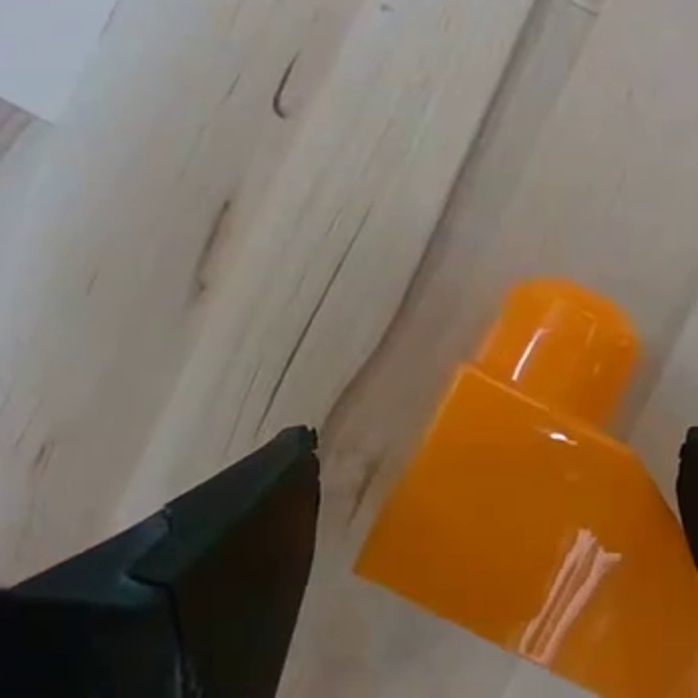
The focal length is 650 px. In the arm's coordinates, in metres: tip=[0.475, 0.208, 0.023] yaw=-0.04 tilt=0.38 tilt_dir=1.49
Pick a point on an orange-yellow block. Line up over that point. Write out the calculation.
Orange-yellow block: at (528, 540)
Going straight down, the gripper lands at: (502, 456)
Error right in the picture ~ 0.001 m
Error up in the picture ~ -0.010 m
Picture right, in the arm's axes = (cos(yaw), sin(yaw)) = (cos(-0.04), sin(-0.04)) = (0.999, -0.040)
Picture up, in the arm's axes = (-sin(yaw), cos(yaw)) = (0.040, 0.999)
Move = error right * picture right + error up * picture up = 0.001 * (0.999, -0.040) + (-0.010) * (0.040, 0.999) = (0.001, -0.010) m
Target = tip + move = (0.475, 0.208) + (0.001, -0.010) = (0.476, 0.198) m
Distance to move = sqrt(0.001**2 + (-0.010)**2) = 0.010 m
Already lined up (within 0.02 m)? 0.010 < 0.02, so yes
